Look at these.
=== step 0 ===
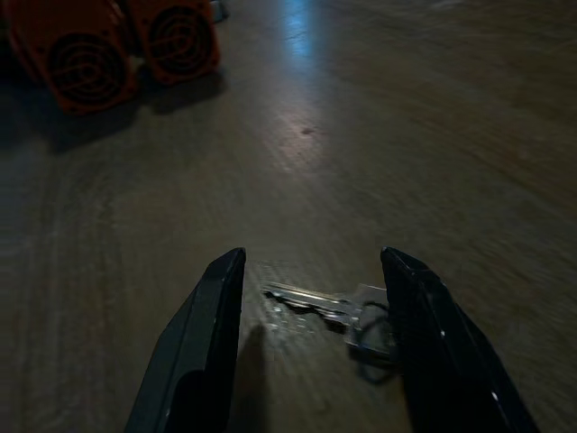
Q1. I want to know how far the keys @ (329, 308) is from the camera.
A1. 12 centimetres

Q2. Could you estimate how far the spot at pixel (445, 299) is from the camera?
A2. 8 centimetres

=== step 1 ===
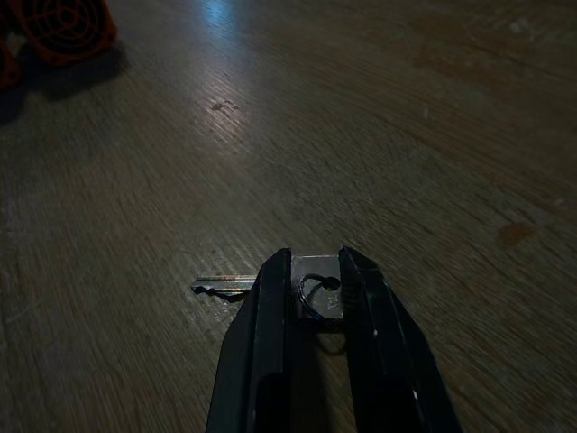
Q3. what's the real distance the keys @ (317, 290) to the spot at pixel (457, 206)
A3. 6 centimetres

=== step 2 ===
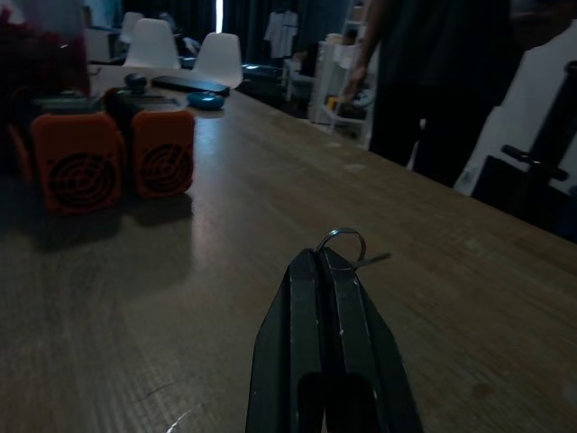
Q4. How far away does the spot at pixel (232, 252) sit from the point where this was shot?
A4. 29 centimetres

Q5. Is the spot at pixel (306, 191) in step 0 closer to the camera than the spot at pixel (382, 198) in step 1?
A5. no

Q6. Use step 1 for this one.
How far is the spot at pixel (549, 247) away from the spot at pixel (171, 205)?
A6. 14 centimetres

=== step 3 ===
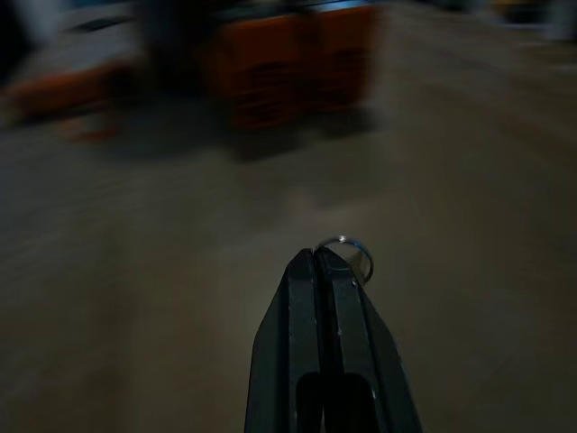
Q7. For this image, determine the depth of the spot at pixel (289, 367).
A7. 6 centimetres

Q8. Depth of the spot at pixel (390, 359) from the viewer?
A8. 7 centimetres

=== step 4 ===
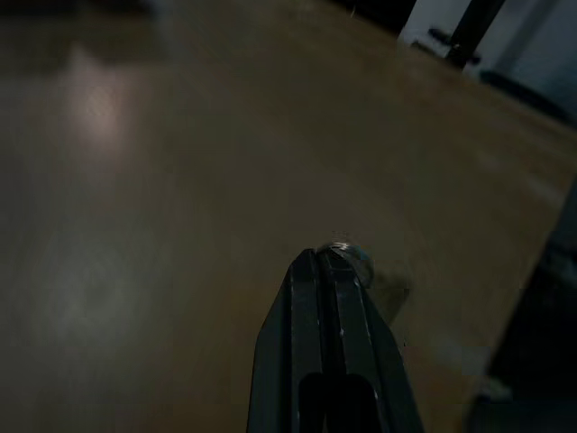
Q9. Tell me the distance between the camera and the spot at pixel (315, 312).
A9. 8 centimetres

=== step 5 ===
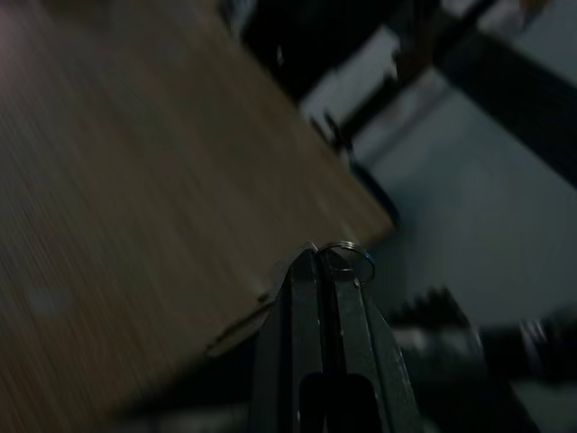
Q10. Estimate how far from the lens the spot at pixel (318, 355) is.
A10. 7 centimetres

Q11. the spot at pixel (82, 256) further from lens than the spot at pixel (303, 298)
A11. yes

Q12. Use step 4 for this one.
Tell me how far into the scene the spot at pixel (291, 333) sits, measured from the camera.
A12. 7 centimetres

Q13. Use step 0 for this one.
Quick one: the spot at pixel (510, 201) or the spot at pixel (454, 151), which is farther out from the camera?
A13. the spot at pixel (454, 151)

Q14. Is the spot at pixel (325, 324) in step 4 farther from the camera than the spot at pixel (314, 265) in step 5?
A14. no

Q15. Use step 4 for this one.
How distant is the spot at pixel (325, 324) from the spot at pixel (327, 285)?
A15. 1 centimetre

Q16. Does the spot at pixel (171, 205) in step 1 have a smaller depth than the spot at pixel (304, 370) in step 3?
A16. no

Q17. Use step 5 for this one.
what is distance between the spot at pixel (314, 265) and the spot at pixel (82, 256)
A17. 22 centimetres

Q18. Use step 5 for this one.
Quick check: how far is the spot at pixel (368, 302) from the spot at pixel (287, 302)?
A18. 2 centimetres

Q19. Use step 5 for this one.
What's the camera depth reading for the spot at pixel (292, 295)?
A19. 8 centimetres

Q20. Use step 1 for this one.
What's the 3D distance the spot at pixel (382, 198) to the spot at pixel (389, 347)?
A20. 8 centimetres

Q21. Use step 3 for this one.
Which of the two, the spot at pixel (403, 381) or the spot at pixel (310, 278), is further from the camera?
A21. the spot at pixel (310, 278)

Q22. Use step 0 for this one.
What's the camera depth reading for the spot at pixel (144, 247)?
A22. 16 centimetres

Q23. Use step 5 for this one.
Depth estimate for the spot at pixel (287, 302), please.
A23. 8 centimetres

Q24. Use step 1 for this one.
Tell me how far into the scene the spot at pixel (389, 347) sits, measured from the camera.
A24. 7 centimetres

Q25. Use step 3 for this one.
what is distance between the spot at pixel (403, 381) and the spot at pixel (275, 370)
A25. 2 centimetres

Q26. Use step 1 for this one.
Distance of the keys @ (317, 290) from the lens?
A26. 11 centimetres

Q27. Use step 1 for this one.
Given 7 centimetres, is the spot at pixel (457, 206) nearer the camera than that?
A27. no

